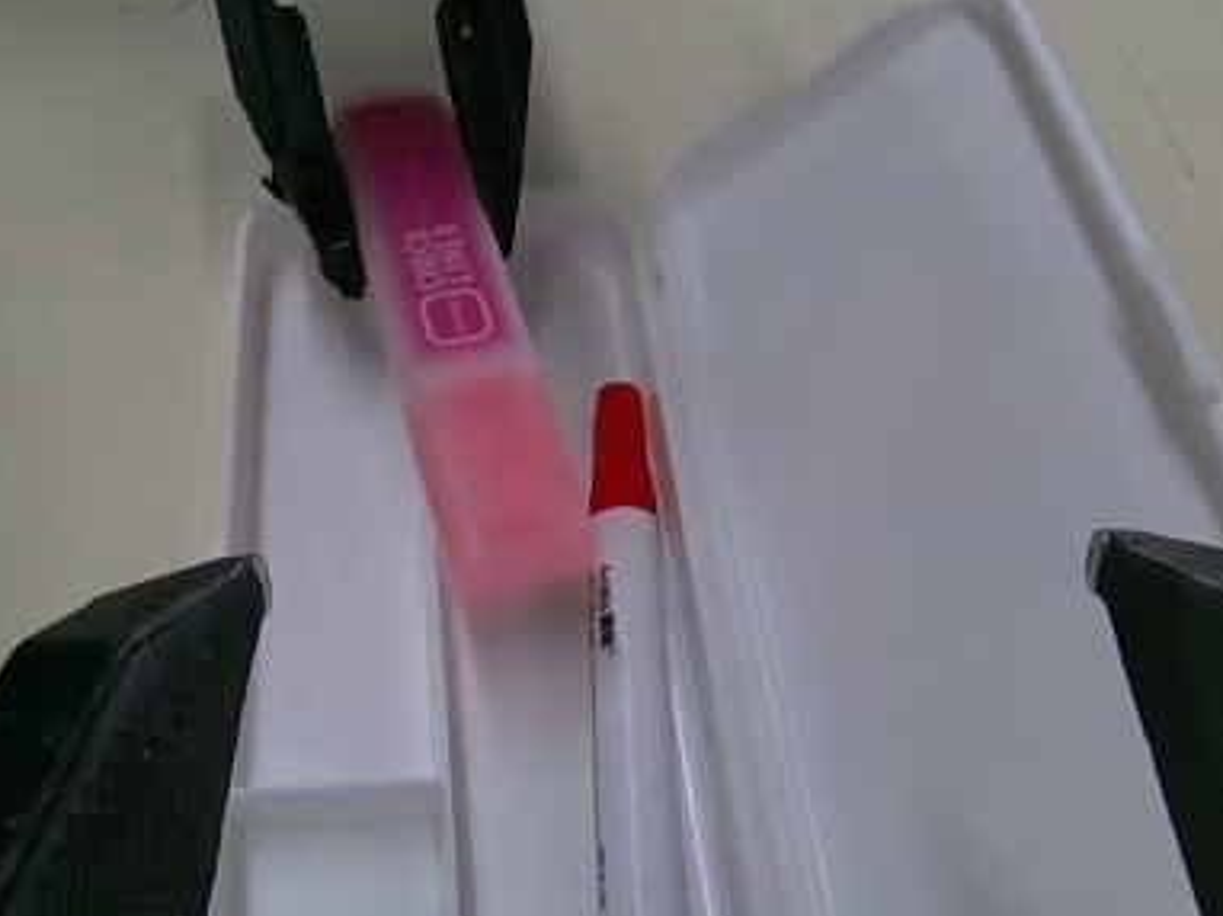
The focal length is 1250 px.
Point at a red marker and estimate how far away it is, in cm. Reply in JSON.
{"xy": [625, 744], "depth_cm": 21.9}
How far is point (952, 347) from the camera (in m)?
0.210
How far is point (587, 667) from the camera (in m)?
0.229
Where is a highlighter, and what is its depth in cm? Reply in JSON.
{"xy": [453, 376], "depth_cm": 23.0}
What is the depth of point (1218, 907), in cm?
8.3
